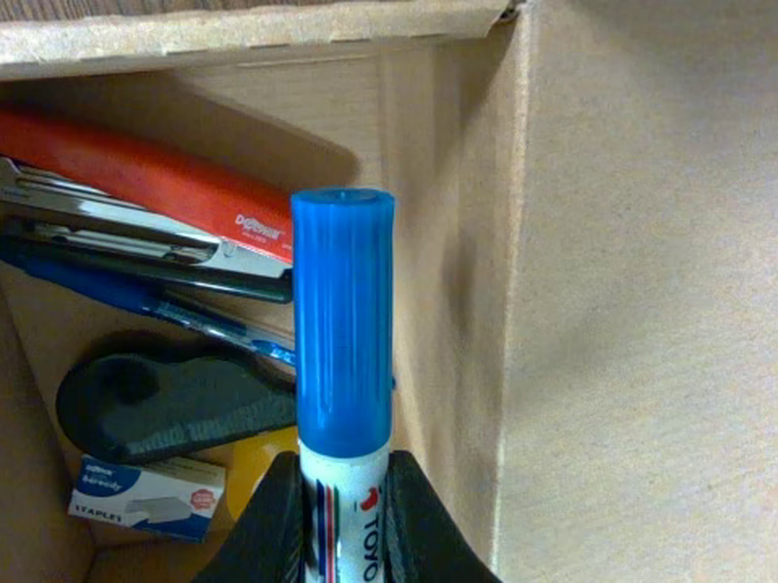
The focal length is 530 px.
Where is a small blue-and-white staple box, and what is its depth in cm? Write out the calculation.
Pixel: (148, 489)
Edges: (78, 478), (217, 505)
Apparent size = sqrt((217 - 78)^2 + (505 - 478)^2) = 142 px
True size: about 5.0 cm
Distance from the camera = focal length * true size / apparent size = 530 * 5.0 / 142 = 18.7 cm
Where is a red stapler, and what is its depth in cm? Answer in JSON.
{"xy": [123, 178], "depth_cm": 14.6}
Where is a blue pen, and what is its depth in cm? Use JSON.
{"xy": [123, 290], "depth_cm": 17.0}
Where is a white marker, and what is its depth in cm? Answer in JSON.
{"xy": [342, 324], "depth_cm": 7.3}
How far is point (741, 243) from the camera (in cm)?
9.4
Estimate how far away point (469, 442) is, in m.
0.12
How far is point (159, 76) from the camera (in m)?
0.15
